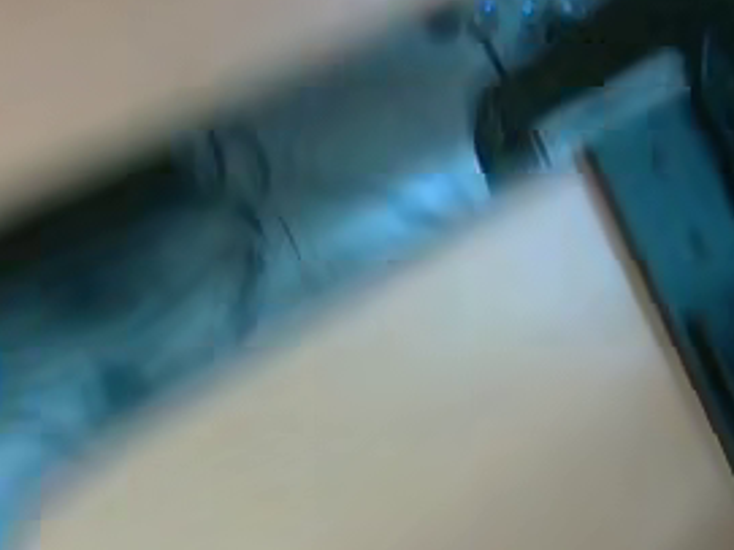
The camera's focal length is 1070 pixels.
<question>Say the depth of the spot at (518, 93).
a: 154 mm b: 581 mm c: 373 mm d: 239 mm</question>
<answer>c</answer>
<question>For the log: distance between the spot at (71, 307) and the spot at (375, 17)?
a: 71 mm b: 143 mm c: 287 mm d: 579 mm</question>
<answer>b</answer>
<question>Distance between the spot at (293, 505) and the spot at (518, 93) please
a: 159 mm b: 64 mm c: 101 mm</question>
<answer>a</answer>
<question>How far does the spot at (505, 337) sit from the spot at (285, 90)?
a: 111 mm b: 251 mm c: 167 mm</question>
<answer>a</answer>
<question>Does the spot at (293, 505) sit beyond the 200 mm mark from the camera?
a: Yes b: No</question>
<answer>a</answer>
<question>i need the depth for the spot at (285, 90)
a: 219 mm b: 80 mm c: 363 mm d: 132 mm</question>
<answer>c</answer>
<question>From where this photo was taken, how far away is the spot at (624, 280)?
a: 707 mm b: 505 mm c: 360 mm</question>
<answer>c</answer>
